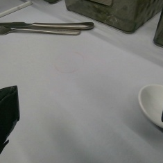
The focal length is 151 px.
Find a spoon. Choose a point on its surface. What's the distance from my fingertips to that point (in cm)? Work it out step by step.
Where the fingertips would meet: at (86, 88), depth ~ 11.2 cm
Spoon: at (152, 103), depth ~ 13.6 cm
Ahead = object depth - fingertip depth = 13.6 - 11.2 = 2.4 cm
Right of the fingertips ~ 6.2 cm
Down from the fingertips ~ 1.5 cm
Total distance = sqrt(ahead**2 + right**2 + down**2) = sqrt(2.4**2 + 6.2**2 + 1.5**2) = 6.8 cm
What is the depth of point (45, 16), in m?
0.29
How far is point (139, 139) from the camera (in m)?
0.12
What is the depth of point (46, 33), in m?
0.25
